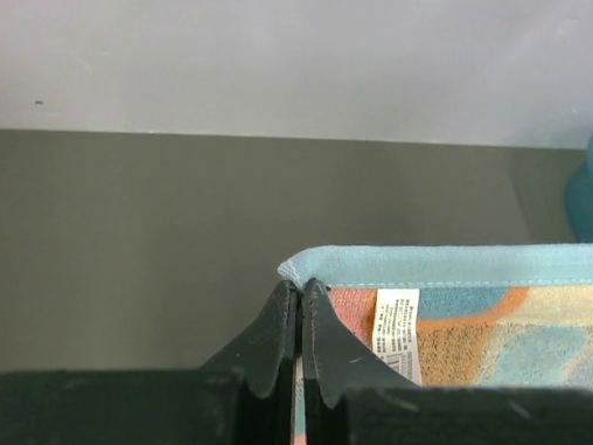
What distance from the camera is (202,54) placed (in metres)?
0.36

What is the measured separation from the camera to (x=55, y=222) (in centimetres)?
38.4

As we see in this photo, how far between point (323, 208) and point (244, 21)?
0.606 feet

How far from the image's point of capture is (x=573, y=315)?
18.2 cm

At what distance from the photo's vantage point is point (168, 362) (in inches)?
14.07

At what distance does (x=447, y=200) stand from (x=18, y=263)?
0.41m

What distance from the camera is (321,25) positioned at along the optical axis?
0.35m

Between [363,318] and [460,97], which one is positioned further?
[460,97]

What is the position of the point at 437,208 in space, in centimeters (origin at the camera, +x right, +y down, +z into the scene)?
(14.7, -1.4, 47.7)

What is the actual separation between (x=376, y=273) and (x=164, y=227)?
0.28m

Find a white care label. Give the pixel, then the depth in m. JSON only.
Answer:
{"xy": [397, 327], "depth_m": 0.166}

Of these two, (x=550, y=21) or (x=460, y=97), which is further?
(x=460, y=97)

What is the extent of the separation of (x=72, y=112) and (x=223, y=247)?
7.00 inches

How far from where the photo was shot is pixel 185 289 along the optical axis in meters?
0.39

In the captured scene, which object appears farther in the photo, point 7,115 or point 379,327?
point 7,115

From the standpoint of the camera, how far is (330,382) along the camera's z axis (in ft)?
0.24

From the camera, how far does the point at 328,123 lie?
461 mm

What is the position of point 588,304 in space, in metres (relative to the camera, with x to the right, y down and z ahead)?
(0.116, 0.033, 0.179)
